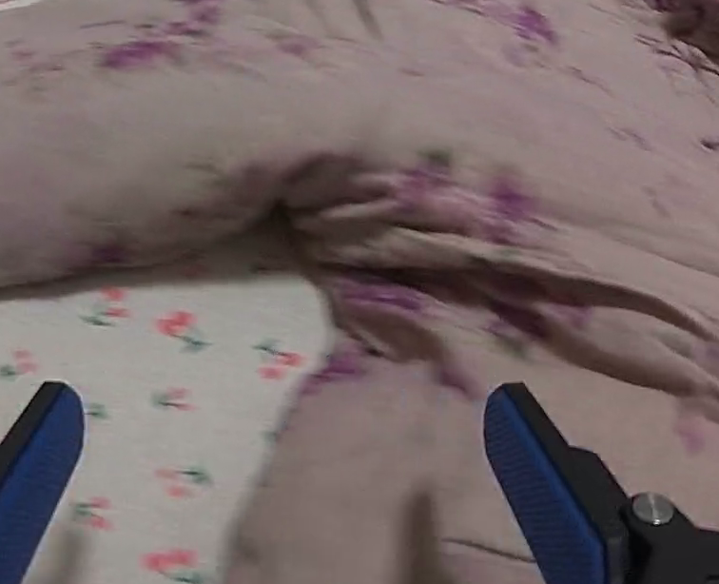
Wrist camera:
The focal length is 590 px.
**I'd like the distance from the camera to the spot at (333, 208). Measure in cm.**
Roughly 19.0 centimetres.

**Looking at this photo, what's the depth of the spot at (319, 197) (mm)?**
Roughly 188 millimetres.

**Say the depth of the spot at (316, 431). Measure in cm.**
Roughly 16.0 centimetres.

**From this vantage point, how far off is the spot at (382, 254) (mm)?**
Roughly 186 millimetres.

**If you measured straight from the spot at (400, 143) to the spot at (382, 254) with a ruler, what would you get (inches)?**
Roughly 1.5 inches.

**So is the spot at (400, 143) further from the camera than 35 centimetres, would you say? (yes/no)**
No.

